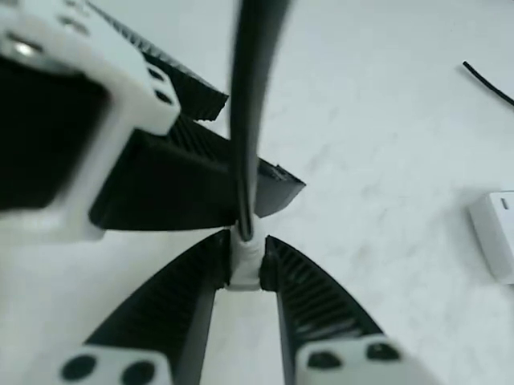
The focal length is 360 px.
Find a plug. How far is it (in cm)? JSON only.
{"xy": [245, 261], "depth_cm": 12.3}
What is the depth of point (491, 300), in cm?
19.7
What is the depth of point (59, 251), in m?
0.219
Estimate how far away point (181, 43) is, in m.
0.326
